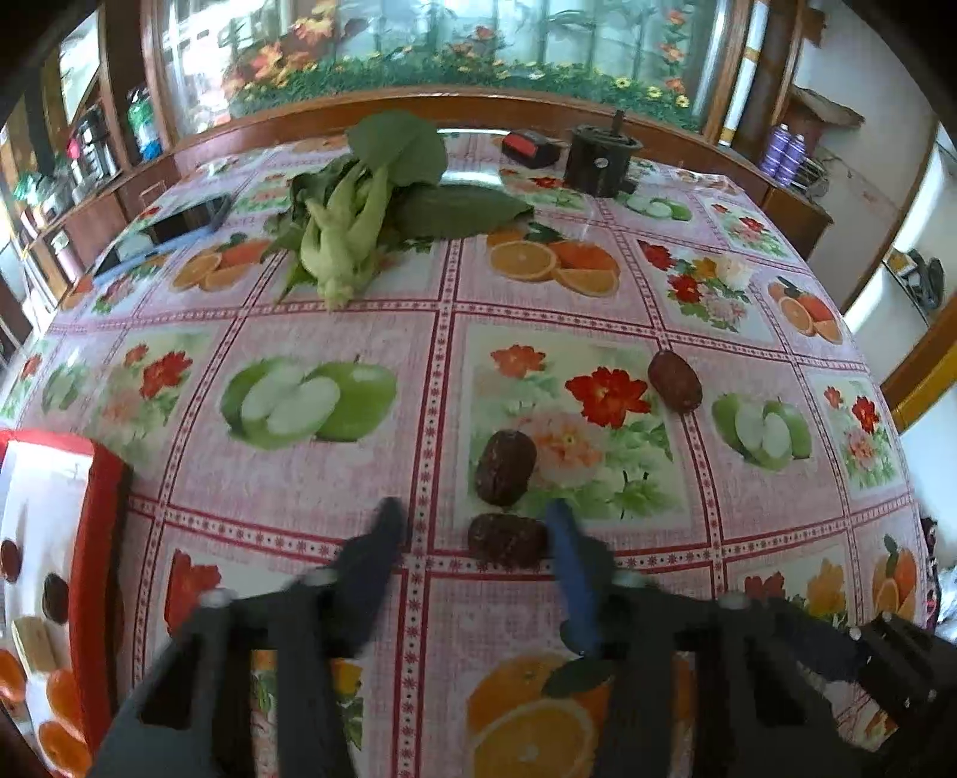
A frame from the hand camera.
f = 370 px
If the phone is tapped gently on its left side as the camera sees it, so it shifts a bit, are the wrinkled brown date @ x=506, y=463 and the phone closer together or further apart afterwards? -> closer together
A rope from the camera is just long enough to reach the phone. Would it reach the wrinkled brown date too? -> yes
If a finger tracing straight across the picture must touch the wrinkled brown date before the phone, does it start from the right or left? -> right
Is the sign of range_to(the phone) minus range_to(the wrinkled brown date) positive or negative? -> positive
